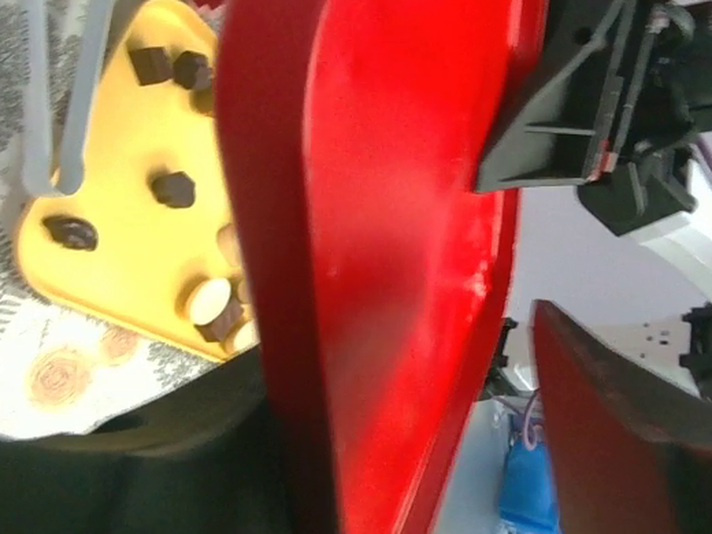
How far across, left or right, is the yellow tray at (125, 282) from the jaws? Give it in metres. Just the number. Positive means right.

-0.210

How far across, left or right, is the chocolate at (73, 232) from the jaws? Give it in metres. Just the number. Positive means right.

-0.219

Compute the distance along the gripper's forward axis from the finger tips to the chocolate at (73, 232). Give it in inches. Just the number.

5.5

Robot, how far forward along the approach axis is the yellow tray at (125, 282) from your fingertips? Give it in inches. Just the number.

5.5

